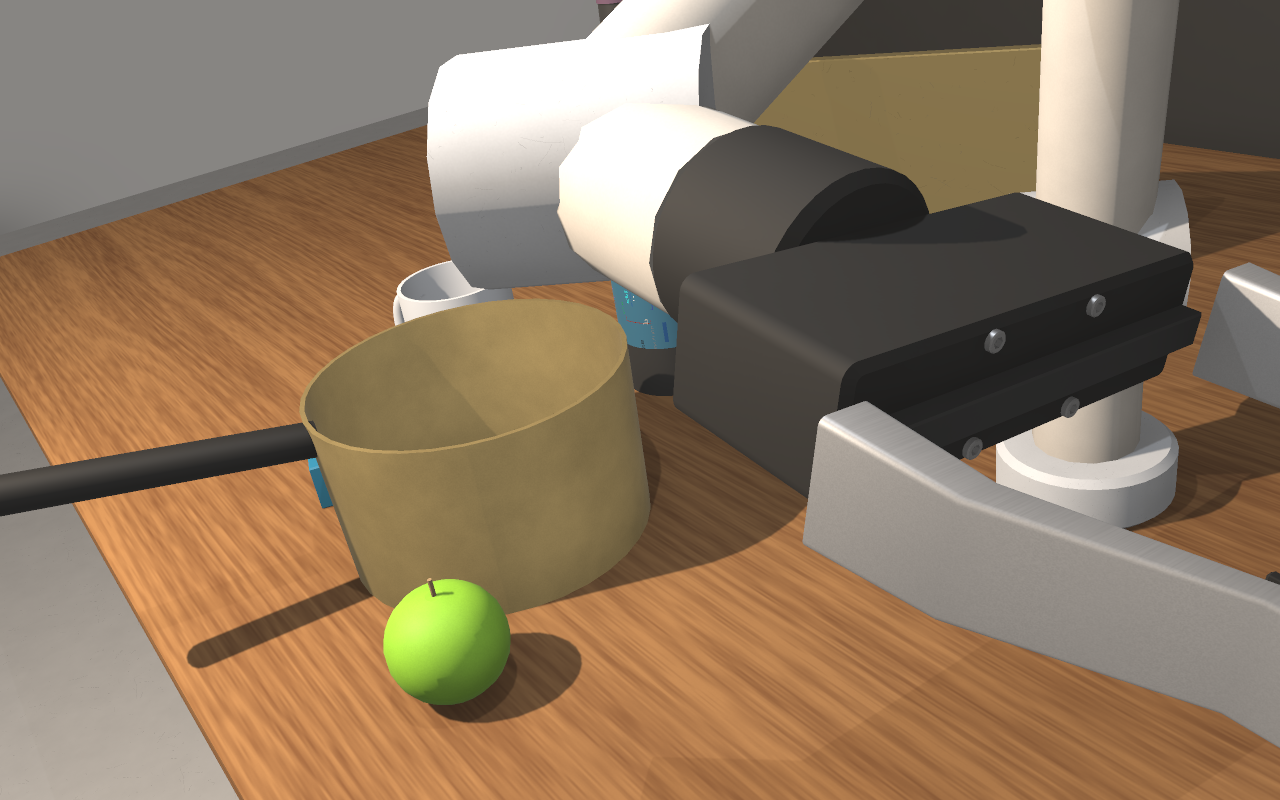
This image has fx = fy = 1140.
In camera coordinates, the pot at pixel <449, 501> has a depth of 61.9cm.
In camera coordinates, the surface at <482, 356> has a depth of 79.3cm.
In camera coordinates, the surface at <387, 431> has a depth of 77.7cm.
